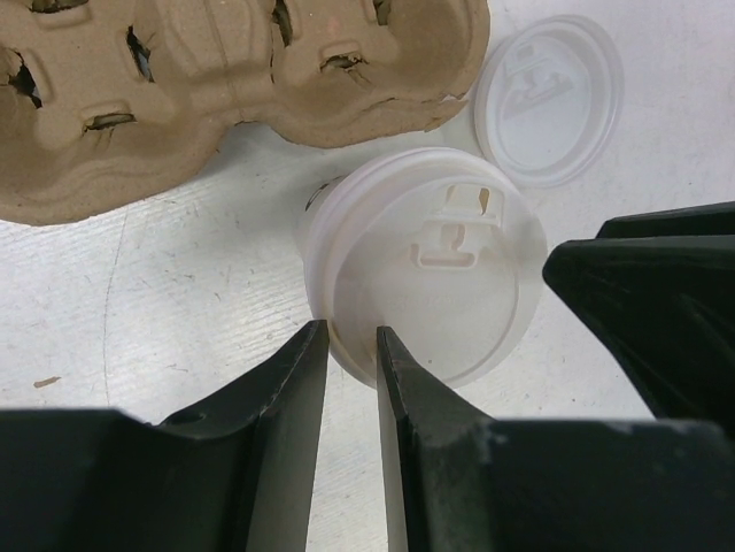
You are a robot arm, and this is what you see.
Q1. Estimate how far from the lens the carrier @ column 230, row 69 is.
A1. 16.3 cm

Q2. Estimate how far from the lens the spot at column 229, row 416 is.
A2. 7.4 cm

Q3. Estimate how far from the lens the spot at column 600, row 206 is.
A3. 30.9 cm

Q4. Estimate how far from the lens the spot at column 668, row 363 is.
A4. 9.9 cm

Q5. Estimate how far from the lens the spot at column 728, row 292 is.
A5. 8.3 cm

